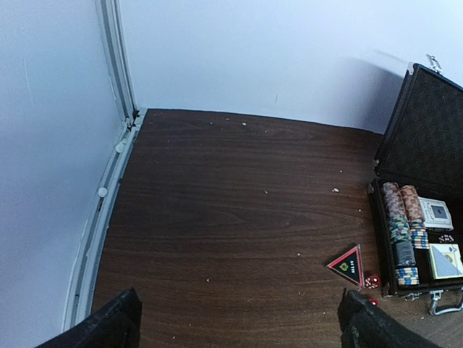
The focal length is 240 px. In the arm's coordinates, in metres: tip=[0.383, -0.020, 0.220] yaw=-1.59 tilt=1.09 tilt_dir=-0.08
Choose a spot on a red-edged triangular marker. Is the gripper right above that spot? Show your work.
Red-edged triangular marker: at (346, 266)
Going straight down, the gripper lands at: (222, 330)
Offset right in the image ≈ 0.175 m
Offset up in the image ≈ 0.082 m
Image right, in the arm's axes = (cos(yaw), sin(yaw)) = (cos(-1.59), sin(-1.59)) = (-0.019, -1.000)
Image up, in the arm's axes = (-sin(yaw), cos(yaw)) = (1.000, -0.019)
Move = offset right · image right + offset up · image up = 0.175 · (-0.019, -1.000) + 0.082 · (1.000, -0.019) = (0.079, -0.177) m
Goal = tip + move = (0.383, -0.020) + (0.079, -0.177) = (0.462, -0.197) m
Distance to move = √(0.079² + (-0.177)²) = 0.194 m
Lined up (within 0.02 m)? 0.194 ≥ 0.02, so no
